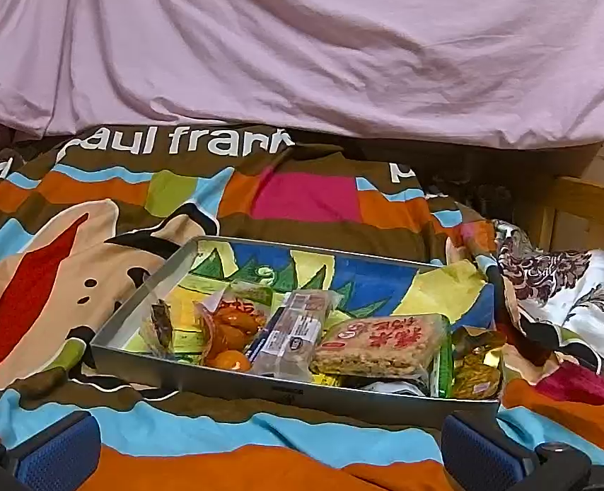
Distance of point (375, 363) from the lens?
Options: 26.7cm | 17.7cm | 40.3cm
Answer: 40.3cm
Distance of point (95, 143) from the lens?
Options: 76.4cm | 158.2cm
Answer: 76.4cm
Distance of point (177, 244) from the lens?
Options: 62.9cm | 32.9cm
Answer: 62.9cm
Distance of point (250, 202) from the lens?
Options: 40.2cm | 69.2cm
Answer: 69.2cm
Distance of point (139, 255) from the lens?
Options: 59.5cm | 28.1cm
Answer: 59.5cm
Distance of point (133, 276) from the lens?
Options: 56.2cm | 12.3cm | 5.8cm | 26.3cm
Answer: 56.2cm
